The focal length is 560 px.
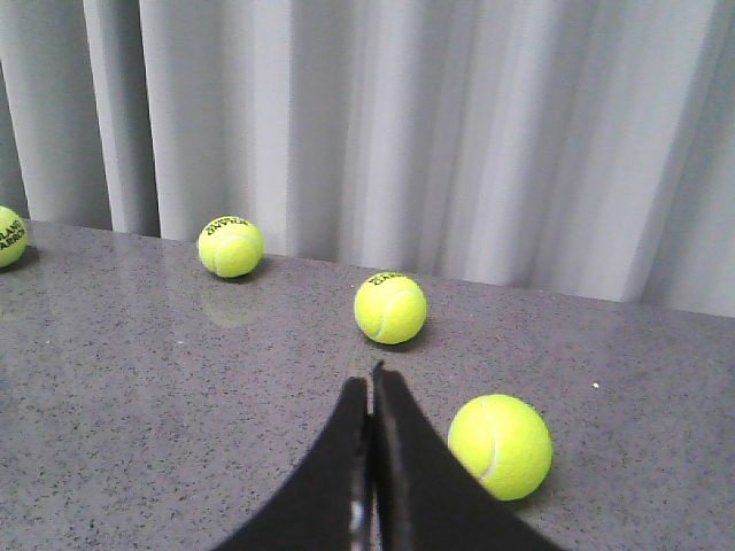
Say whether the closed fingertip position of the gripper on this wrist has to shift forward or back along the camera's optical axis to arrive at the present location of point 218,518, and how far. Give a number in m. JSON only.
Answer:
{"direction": "forward", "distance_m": 0.236}

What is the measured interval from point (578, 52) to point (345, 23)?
241 millimetres

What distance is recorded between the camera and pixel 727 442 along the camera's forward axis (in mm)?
448

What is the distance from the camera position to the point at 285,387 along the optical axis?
1.532ft

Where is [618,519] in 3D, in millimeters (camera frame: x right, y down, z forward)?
(167, 168, 374)

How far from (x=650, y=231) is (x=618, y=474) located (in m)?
0.30

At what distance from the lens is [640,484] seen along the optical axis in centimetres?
40.2

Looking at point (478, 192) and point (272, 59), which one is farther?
point (478, 192)

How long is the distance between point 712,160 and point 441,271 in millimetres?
319

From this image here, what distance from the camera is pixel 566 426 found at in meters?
0.45

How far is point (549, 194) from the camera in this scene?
65.3 cm

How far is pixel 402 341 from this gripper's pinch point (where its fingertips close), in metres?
0.41

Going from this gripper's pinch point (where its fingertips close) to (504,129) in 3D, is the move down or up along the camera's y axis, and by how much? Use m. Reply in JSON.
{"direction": "up", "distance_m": 0.174}

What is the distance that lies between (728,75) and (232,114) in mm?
528

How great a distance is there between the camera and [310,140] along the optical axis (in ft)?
2.08

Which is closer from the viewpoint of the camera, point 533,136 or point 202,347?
point 202,347

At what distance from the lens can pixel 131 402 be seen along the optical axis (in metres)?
0.44

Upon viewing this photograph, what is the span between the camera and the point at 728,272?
0.64 meters

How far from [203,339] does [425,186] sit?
0.31 m

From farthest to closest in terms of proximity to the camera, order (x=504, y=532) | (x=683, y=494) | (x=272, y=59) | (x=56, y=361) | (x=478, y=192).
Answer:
(x=478, y=192)
(x=272, y=59)
(x=56, y=361)
(x=683, y=494)
(x=504, y=532)

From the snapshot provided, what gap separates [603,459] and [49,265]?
1.888 ft

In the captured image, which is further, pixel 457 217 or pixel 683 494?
pixel 457 217

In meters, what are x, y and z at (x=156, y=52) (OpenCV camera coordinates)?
(-0.221, -0.224, 0.608)

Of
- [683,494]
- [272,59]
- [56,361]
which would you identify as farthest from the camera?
[272,59]

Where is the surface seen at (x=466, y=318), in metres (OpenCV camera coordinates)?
(0.107, 0.059, 0.590)

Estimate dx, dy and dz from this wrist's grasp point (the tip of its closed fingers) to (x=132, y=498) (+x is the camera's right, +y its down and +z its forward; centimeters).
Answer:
(-14.9, 11.7, 24.4)

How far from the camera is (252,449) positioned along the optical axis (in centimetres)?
40.4
